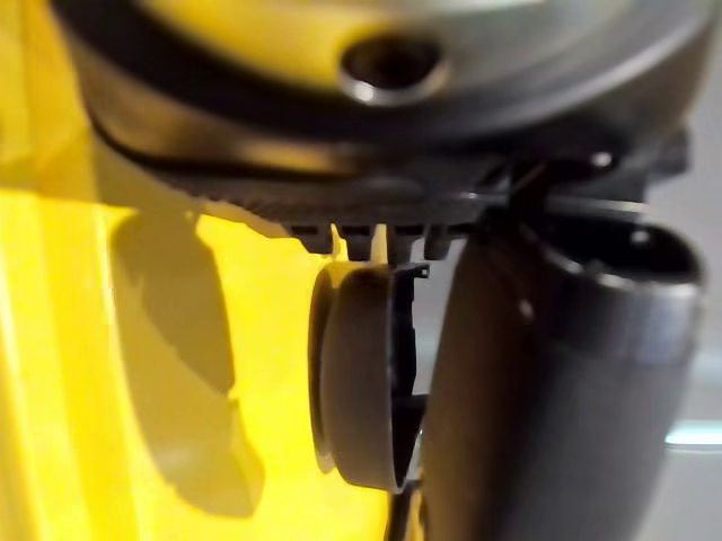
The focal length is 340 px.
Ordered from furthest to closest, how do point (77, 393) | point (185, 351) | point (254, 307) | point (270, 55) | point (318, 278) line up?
point (318, 278) > point (254, 307) > point (185, 351) > point (77, 393) > point (270, 55)

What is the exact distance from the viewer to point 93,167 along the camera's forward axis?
0.214 feet

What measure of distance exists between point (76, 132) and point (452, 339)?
81mm

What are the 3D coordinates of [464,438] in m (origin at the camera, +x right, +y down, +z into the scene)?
(0.016, 0.027, 0.061)

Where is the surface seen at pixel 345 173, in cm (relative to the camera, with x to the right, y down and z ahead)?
(-0.4, -1.7, 4.8)

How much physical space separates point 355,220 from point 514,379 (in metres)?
0.047

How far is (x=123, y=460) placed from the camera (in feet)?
0.245

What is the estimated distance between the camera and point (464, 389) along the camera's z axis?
61mm

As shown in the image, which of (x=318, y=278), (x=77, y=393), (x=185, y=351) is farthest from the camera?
(x=318, y=278)

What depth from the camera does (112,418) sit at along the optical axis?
72mm

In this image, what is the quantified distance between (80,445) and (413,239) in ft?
0.324

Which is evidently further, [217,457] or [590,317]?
[217,457]

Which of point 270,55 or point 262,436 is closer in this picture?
point 270,55

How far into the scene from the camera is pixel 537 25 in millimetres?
37

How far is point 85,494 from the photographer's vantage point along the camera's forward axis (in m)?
0.066

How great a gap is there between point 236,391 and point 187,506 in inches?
1.31

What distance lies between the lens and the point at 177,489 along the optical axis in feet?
0.297

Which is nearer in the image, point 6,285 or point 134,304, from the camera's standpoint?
point 6,285

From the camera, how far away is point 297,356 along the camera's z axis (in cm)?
15.6

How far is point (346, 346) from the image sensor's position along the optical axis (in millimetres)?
162

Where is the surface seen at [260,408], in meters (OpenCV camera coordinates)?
(-0.044, 0.045, 0.128)

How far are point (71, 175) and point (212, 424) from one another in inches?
2.94

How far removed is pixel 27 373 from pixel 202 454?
56 mm
